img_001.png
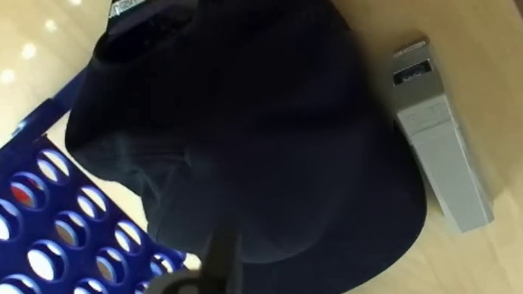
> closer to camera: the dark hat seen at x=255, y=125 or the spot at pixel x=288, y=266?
dark hat seen at x=255, y=125
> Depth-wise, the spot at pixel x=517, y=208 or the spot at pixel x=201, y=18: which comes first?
spot at pixel x=201, y=18
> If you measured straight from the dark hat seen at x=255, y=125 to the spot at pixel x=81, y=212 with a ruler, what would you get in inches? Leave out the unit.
6.0
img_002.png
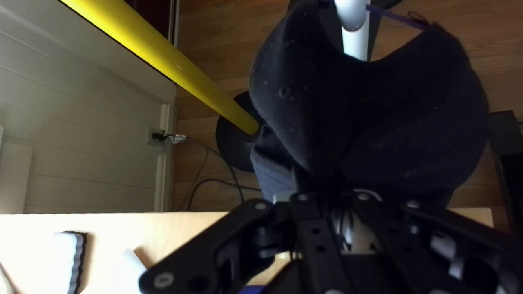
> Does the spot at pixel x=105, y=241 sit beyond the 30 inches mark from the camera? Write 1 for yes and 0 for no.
0
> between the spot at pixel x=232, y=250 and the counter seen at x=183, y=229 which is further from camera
counter seen at x=183, y=229
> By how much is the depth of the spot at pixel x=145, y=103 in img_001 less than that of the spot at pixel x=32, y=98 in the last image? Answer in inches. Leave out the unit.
18.1
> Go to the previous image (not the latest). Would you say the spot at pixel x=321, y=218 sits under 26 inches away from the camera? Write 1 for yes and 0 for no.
1
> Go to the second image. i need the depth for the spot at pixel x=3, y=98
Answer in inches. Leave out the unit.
28.1
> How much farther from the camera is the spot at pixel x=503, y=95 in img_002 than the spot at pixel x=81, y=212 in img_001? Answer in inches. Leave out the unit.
24.9
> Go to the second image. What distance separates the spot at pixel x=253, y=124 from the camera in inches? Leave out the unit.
44.9
